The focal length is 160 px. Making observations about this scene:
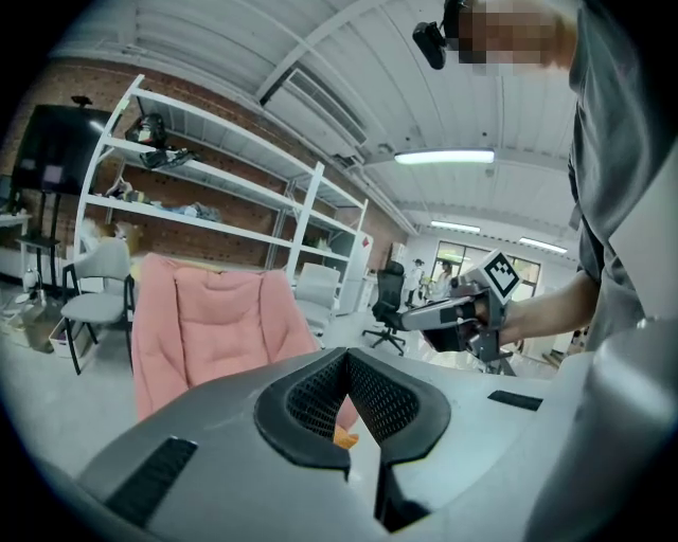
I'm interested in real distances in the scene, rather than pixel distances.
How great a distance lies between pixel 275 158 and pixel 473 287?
1.978 m

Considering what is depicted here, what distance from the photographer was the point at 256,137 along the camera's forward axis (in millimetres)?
1080

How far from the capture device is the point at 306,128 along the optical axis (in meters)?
1.700

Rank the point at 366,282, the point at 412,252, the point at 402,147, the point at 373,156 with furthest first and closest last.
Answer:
the point at 412,252
the point at 366,282
the point at 373,156
the point at 402,147

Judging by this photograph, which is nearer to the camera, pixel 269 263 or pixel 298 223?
pixel 298 223

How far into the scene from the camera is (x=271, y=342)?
64.7cm

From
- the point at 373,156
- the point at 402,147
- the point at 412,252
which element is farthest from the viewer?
the point at 412,252

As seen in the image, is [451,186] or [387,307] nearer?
[387,307]

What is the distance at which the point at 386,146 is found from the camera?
5.496ft

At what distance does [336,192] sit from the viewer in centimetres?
201.9

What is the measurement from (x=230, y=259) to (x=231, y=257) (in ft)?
0.099

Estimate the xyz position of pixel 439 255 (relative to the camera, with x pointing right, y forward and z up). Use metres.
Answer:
(3.415, 5.126, 0.532)

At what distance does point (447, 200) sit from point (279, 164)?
348.9 centimetres

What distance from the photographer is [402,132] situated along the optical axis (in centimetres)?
172.0

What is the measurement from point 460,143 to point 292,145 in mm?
2332

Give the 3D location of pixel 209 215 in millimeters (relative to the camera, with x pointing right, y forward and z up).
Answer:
(-1110, 1069, 463)

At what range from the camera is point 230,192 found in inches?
60.23

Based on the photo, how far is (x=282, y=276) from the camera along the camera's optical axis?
31.74 inches

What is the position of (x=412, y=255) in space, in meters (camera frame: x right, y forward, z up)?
(2.567, 5.539, 0.550)

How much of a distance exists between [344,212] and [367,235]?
71.7 centimetres

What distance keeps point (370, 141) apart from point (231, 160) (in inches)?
79.34

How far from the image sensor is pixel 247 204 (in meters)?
1.757

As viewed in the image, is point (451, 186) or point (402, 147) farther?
point (451, 186)
